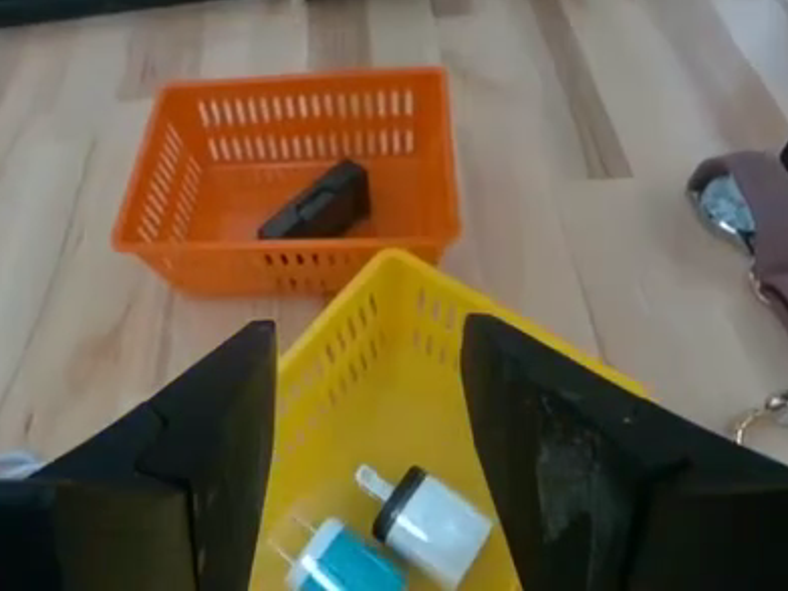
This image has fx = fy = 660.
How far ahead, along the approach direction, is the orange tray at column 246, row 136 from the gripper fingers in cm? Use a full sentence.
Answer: The remaining forward travel before the fingers are even with the orange tray at column 246, row 136 is 27.1 cm.
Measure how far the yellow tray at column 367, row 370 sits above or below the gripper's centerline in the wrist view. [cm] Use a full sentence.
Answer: In the gripper's own frame, the yellow tray at column 367, row 370's up/down displacement from the approach line is 10.0 cm down.
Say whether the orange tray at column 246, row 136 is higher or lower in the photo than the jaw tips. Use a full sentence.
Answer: The orange tray at column 246, row 136 is higher in the photo.
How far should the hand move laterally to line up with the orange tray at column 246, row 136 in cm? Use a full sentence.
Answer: Taken left-right from the claw, the orange tray at column 246, row 136 is located 5.1 cm to the left.
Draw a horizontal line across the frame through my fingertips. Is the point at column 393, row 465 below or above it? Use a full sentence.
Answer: In the frame, the point at column 393, row 465 is below the fingertips.
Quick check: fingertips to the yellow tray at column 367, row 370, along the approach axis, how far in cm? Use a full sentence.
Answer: For the fingertips to be even with the yellow tray at column 367, row 370, the arm must advance 15.5 cm.
